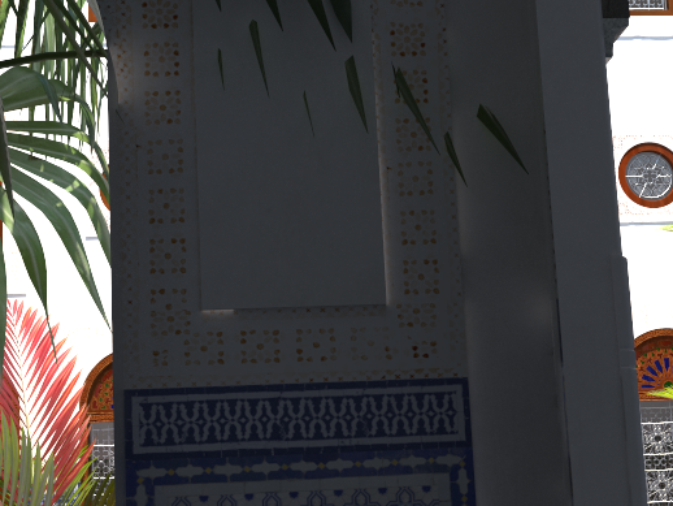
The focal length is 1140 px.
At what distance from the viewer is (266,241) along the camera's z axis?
158cm

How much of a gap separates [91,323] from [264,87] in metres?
4.71

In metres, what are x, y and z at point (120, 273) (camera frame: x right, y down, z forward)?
(-0.29, 0.03, 1.54)

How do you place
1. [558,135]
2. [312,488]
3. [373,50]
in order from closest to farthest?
[558,135]
[312,488]
[373,50]

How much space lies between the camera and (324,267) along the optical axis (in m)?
1.58

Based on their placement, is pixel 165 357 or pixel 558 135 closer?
pixel 558 135

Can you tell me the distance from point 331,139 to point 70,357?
4742mm

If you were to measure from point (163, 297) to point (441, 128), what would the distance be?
18.3 inches

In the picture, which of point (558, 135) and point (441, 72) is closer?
point (558, 135)

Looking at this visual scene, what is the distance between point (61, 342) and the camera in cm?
547

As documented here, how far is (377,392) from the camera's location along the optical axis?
1.56 meters

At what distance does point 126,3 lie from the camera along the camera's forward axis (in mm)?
1648

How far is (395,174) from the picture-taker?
64.1 inches

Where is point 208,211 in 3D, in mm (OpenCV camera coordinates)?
(-178, -57, 1586)

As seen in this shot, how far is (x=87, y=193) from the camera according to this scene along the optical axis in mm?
2865

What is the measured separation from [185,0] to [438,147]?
419 mm

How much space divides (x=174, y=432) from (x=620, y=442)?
23.2 inches

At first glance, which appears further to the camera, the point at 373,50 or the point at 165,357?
the point at 373,50

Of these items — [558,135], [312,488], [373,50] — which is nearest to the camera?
[558,135]

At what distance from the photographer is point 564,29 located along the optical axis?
54.7 inches

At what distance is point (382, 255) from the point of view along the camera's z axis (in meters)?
1.59

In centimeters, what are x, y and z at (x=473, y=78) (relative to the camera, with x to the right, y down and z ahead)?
(20, -25, 169)

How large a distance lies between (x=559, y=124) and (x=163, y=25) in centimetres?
61
